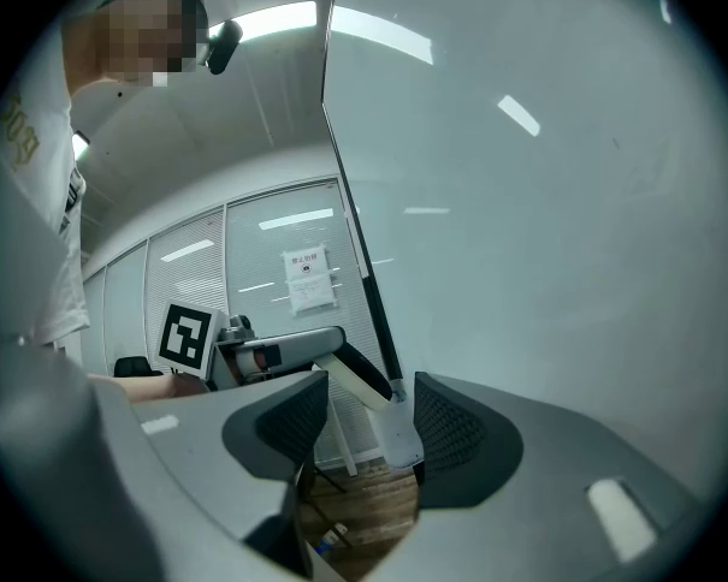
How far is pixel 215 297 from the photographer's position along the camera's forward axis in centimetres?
121.7

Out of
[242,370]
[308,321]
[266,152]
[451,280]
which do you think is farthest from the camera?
[266,152]

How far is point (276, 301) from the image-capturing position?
4.101 feet

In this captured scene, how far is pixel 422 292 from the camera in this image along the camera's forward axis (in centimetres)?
16.3

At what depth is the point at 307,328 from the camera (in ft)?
4.060

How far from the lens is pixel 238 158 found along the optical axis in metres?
1.432

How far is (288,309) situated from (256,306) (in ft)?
0.809

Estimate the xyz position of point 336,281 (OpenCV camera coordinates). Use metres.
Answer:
(-0.202, -0.066, 1.312)

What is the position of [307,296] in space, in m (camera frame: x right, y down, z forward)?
(-0.403, 0.039, 1.268)

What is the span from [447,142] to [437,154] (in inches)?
0.46

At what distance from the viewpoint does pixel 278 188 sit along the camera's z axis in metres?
1.381

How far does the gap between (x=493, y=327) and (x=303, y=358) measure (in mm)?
154

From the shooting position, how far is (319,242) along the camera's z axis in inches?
53.29

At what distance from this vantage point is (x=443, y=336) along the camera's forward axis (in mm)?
145

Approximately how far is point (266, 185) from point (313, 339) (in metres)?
1.783

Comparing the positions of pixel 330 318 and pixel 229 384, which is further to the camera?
pixel 330 318

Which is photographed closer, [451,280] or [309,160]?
[451,280]

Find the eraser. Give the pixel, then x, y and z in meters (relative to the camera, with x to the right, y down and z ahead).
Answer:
(351, 385), at (-0.012, 0.094, 0.169)
